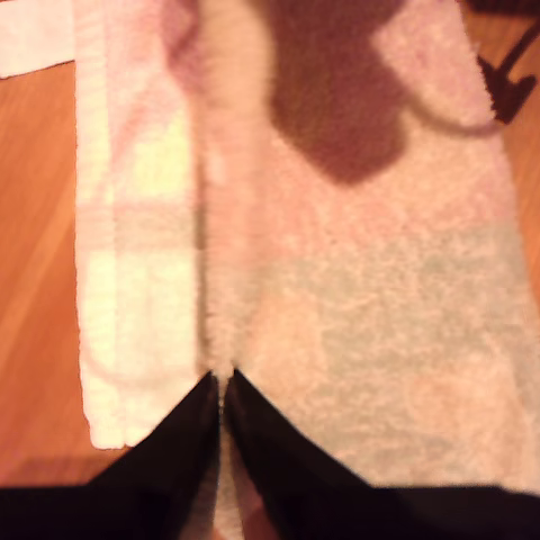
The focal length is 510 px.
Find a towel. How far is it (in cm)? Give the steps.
Location: (363, 289)
Endpoints: (75, 251), (521, 245)
Apparent span = √((521 - 75)² + (251 - 245)²) = 446 px
Actual span ≈ 14.3 cm
Distance = focal length · actual span / apparent span = 510 · 14.3 / 446 = 16.4 cm
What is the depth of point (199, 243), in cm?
16.5
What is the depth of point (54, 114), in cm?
18.6
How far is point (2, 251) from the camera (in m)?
0.182
